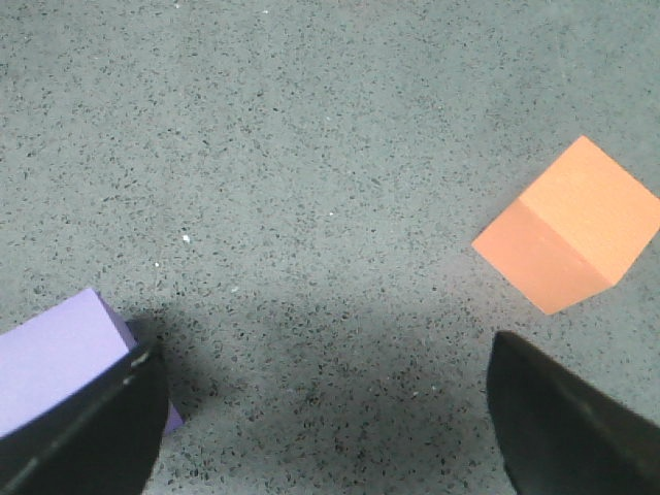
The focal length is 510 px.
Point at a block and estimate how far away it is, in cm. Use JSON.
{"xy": [58, 351], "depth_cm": 19.4}
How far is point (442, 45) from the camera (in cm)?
36.5
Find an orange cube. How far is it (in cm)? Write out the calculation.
Location: (573, 232)
Edges: (528, 187), (622, 275)
Size in pixels = √((622 - 528)² + (275 - 187)²) = 129 px
Actual size ≈ 5.9 cm
Depth = focal length × actual size / size in pixels = 510 × 5.9 / 129 = 23.3 cm
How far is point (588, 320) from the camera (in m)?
0.30
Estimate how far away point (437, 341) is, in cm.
28.0
